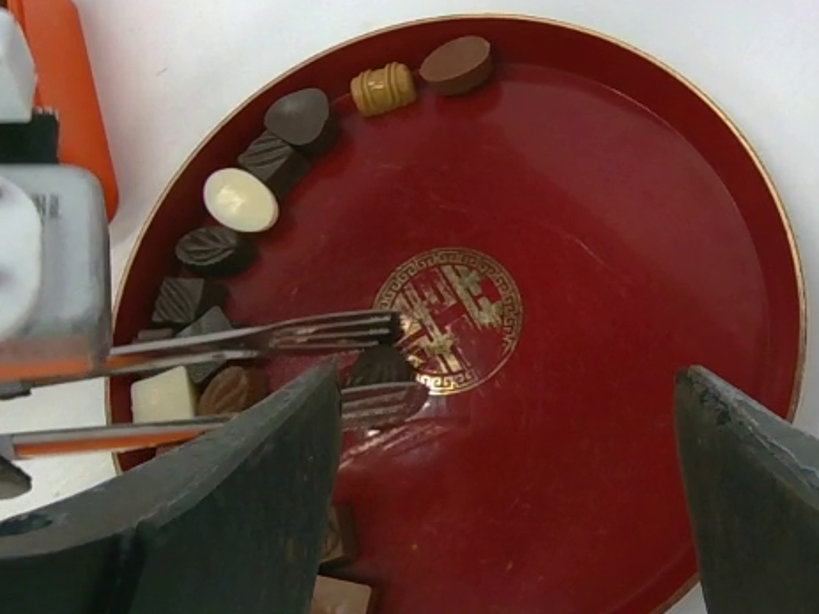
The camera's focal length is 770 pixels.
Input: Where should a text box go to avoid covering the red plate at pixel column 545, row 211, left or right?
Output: Left
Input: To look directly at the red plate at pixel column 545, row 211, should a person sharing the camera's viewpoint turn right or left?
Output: Right
